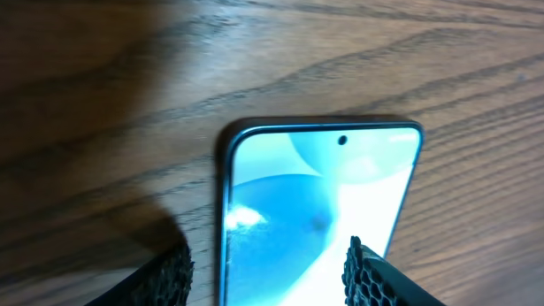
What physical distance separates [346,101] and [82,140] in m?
0.079

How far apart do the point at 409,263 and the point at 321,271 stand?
0.072 meters

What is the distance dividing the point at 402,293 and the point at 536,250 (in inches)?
10.01

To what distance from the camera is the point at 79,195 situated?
7.6cm

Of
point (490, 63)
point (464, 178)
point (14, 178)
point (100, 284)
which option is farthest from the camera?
point (464, 178)

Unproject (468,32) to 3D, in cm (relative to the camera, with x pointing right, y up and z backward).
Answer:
(7.4, 4.6, -10.8)

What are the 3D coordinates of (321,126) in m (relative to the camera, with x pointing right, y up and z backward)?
(0.015, 0.008, -0.090)

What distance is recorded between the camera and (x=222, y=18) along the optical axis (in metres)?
0.073

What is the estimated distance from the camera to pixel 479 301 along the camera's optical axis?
226mm

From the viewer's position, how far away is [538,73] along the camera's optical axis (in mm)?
136

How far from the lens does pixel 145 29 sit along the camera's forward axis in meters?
0.068

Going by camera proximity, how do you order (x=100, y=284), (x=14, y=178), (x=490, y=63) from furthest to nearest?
(x=490, y=63) → (x=100, y=284) → (x=14, y=178)

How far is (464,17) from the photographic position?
105 mm

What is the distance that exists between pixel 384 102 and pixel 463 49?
40mm

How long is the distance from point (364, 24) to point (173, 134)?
6.7 centimetres

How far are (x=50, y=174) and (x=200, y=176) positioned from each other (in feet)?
0.123

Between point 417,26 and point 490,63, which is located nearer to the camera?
point 417,26

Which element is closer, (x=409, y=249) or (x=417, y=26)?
(x=417, y=26)

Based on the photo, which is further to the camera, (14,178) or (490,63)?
(490,63)

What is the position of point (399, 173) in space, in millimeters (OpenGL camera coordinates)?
(49, -8, -110)

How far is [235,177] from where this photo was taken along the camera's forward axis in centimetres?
8.5

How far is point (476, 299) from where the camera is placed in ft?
0.725

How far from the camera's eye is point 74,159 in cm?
7.2
